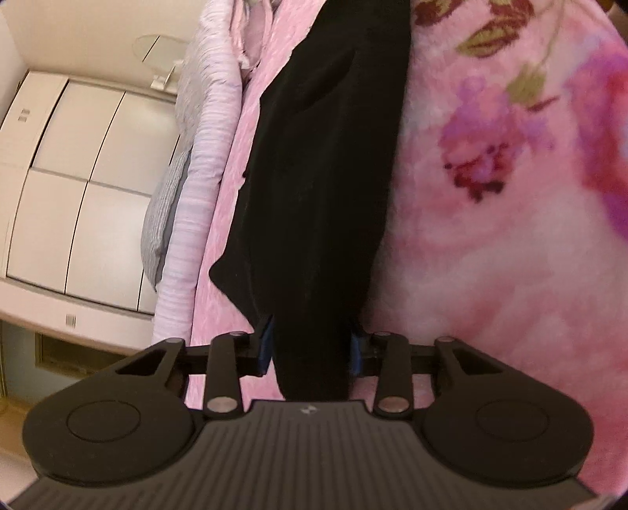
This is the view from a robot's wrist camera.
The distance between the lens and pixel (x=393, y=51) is 152 mm.
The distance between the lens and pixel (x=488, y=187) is 99 mm.
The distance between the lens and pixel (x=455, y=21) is 120 mm.
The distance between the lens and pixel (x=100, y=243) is 1825 mm.
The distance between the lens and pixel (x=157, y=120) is 2073 mm.
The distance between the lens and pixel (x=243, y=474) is 39 mm.
